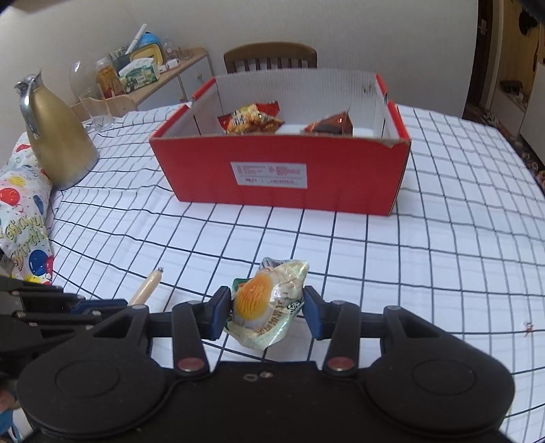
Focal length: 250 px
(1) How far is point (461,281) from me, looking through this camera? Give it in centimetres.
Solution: I'd estimate 20.8 centimetres.
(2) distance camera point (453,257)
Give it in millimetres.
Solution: About 226 millimetres.
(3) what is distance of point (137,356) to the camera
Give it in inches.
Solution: Approximately 2.2 inches.
